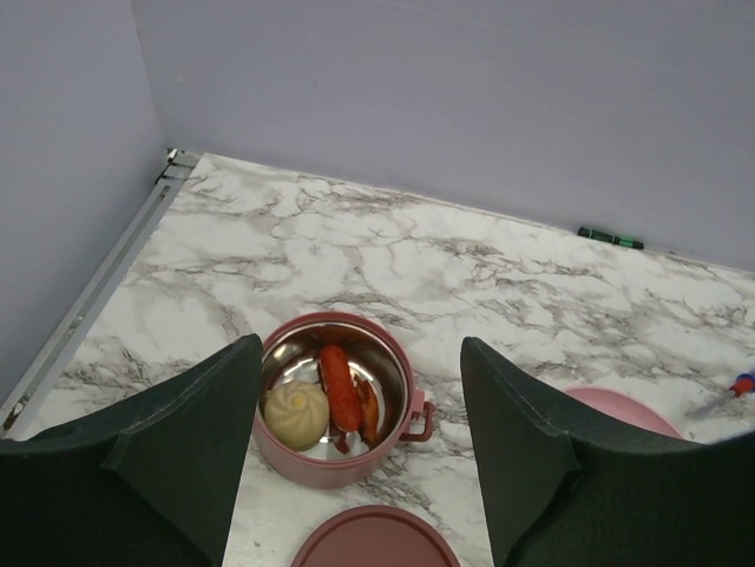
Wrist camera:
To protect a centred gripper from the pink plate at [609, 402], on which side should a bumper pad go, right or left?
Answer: Right.
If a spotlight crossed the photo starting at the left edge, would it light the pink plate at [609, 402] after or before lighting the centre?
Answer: After.
